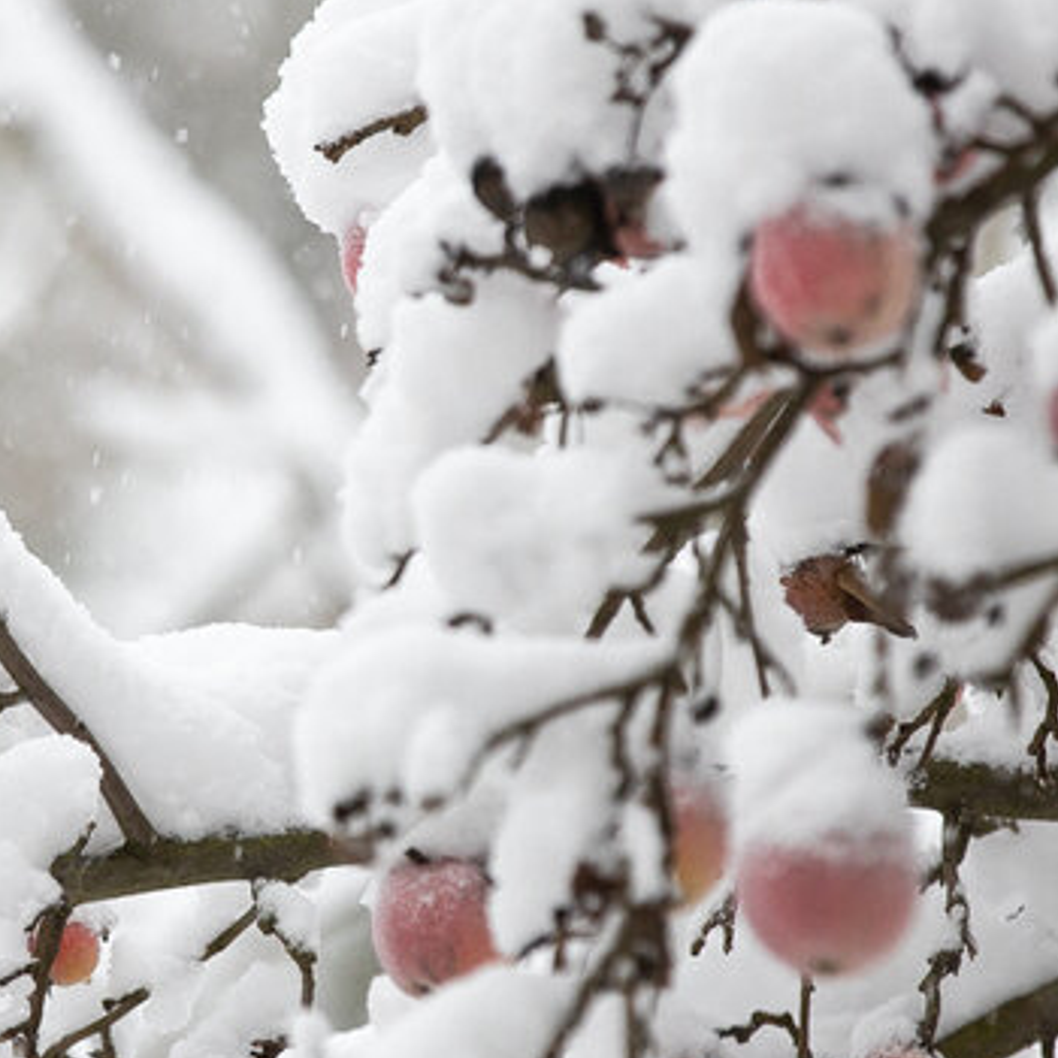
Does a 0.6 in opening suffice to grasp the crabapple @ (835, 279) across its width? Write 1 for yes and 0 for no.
0
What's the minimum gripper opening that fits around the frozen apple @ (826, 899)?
1.3 in
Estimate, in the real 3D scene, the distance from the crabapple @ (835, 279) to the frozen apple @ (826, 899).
4.4 in
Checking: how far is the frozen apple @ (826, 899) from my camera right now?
23.0 in
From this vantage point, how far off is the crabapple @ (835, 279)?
22.2 in
